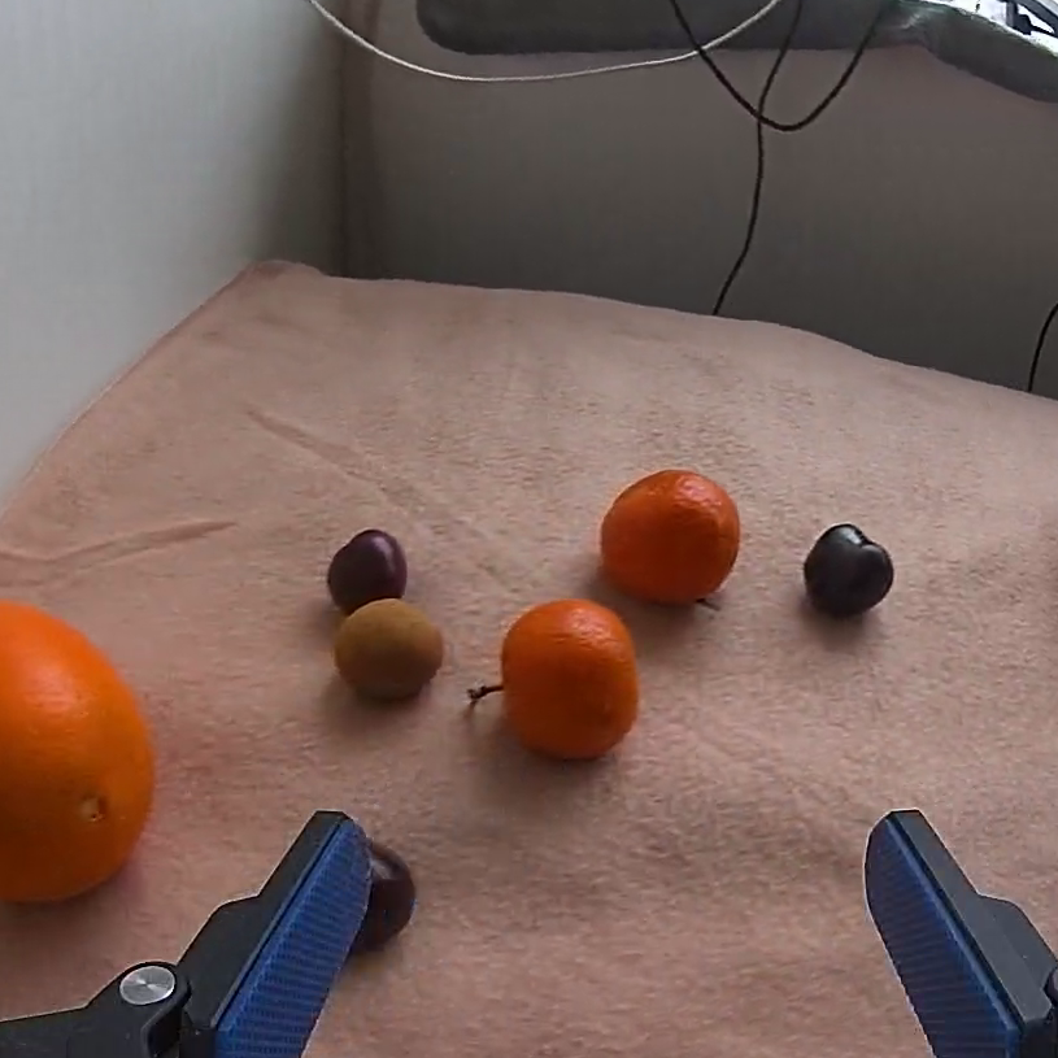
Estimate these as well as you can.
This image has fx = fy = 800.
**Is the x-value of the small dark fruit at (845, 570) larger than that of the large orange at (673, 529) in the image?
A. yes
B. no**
A

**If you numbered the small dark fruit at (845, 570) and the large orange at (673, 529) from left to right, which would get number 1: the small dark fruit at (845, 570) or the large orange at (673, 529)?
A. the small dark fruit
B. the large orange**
B

